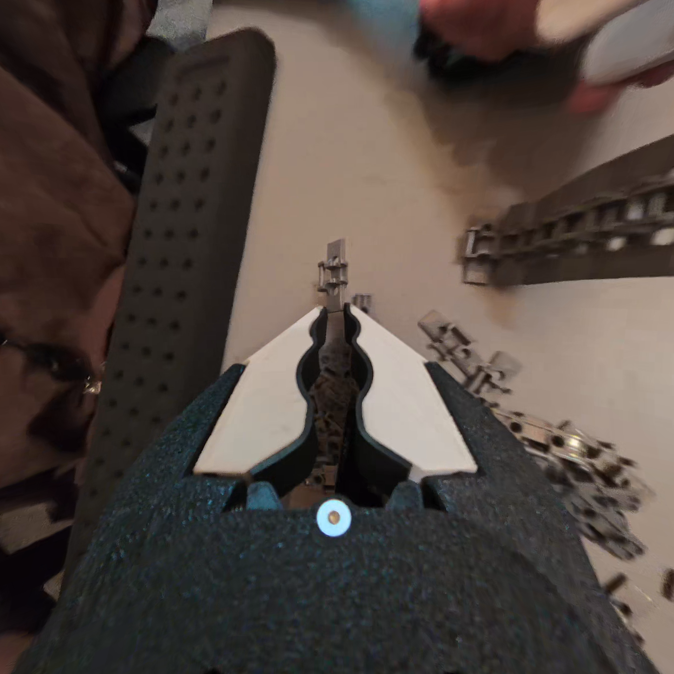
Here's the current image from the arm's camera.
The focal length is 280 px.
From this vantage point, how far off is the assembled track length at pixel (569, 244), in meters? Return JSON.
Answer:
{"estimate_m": 0.103}
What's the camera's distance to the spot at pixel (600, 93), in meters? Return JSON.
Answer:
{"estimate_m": 0.101}
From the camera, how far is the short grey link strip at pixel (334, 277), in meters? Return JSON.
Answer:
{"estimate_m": 0.150}
